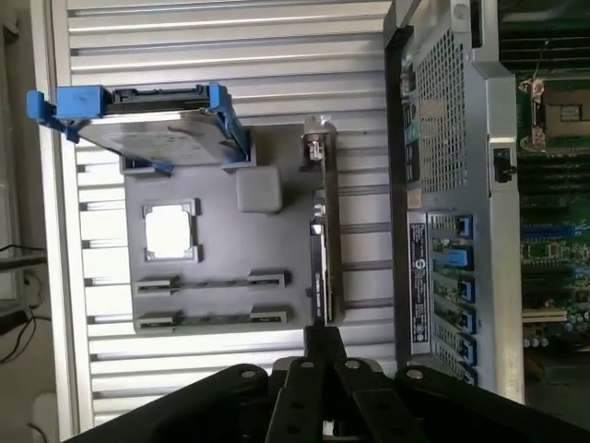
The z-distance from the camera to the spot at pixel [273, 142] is 370 mm.
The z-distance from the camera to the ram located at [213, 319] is 367 mm.
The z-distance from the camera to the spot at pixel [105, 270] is 378 mm.
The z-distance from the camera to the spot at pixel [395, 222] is 361 mm.
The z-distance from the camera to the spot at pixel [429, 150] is 297 mm.
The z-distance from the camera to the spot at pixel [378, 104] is 377 mm.
